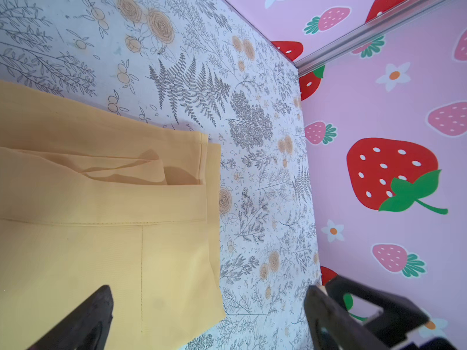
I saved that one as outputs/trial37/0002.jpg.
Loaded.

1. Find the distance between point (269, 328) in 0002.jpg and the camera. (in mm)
About 358 mm from the camera.
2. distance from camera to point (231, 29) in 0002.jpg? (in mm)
Around 372 mm.
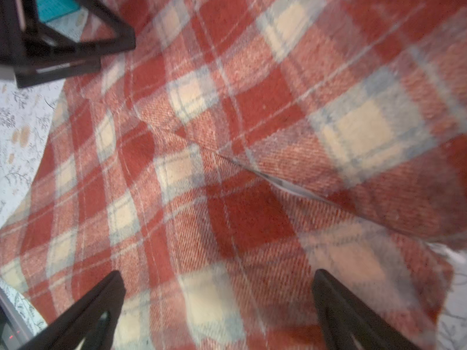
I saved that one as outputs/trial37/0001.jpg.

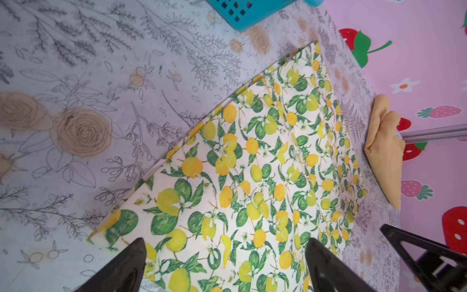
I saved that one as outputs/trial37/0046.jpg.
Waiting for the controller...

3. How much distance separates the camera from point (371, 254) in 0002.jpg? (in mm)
Approximately 550 mm.
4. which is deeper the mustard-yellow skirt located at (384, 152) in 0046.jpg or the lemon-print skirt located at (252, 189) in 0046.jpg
The mustard-yellow skirt is the more distant one.
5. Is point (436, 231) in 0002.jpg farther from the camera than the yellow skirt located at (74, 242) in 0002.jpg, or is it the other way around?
My answer is point (436, 231) in 0002.jpg.
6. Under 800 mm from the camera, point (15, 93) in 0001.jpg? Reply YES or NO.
YES
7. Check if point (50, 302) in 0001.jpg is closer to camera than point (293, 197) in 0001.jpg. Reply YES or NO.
NO
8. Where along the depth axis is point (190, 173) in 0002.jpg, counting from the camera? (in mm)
Around 243 mm.
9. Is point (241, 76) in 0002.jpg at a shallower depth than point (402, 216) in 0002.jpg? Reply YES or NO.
YES
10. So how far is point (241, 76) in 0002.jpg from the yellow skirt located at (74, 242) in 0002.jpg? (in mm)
Looks like 353 mm.
